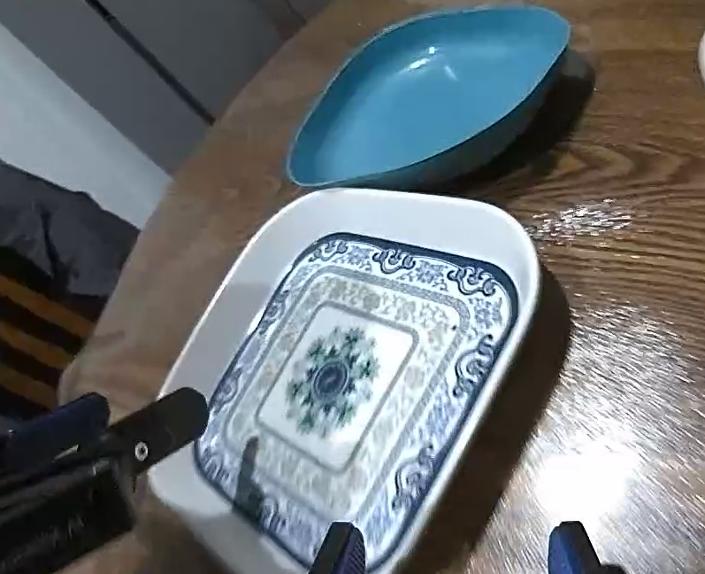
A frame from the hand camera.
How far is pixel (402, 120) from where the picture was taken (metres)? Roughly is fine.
0.27 m
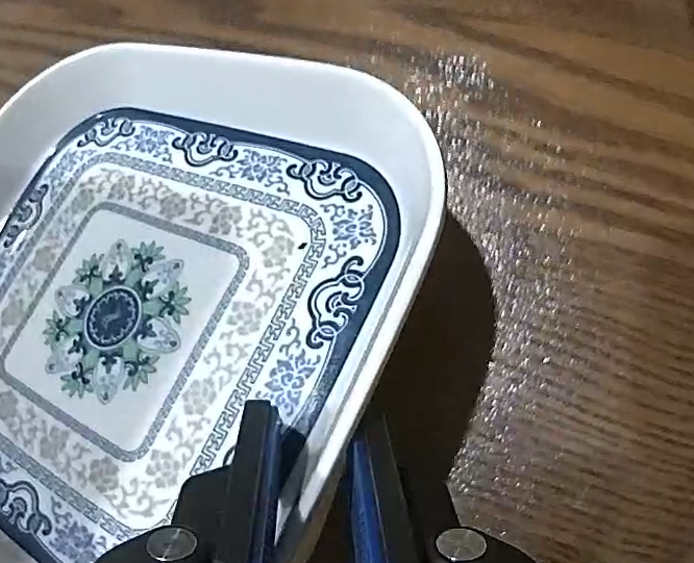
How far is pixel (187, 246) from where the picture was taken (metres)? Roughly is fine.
0.16 m
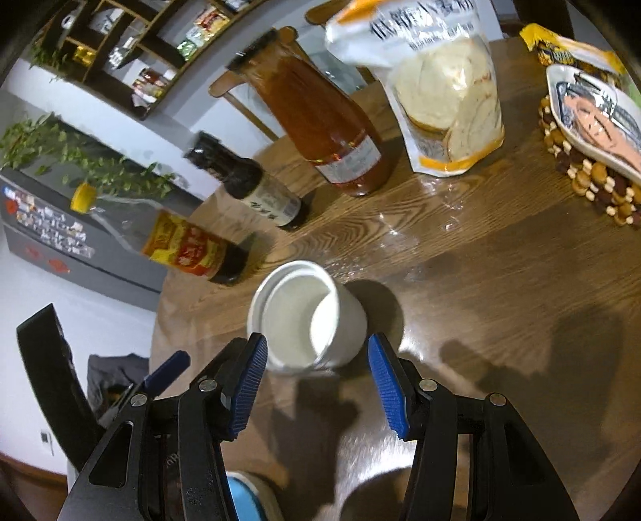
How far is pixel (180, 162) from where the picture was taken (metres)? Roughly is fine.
1.05 m
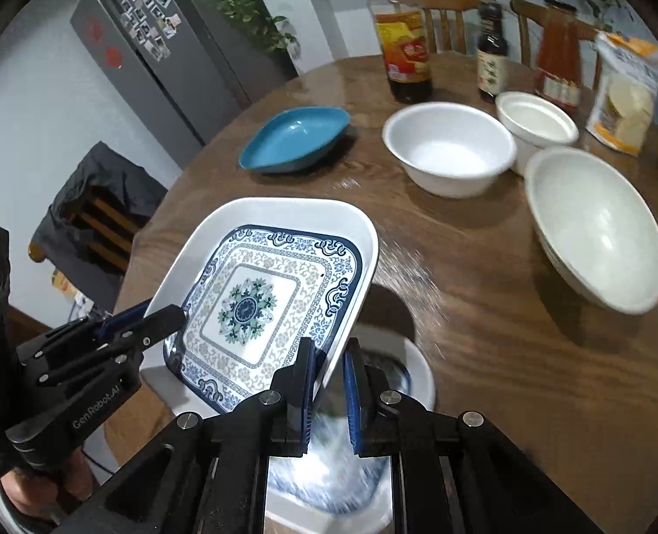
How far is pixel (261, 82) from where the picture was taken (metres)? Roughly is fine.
1.05 m
